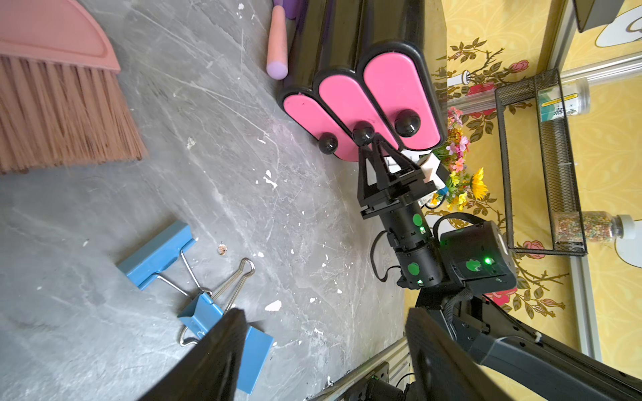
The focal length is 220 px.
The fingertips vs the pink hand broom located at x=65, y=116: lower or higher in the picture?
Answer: The fingertips are lower in the picture.
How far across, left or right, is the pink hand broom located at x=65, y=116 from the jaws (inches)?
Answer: About 7 inches left.
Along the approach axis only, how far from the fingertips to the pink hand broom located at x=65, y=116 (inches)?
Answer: Around 3 inches to go.
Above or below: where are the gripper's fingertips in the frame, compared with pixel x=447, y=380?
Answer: The gripper's fingertips appear above pixel x=447, y=380 in the frame.
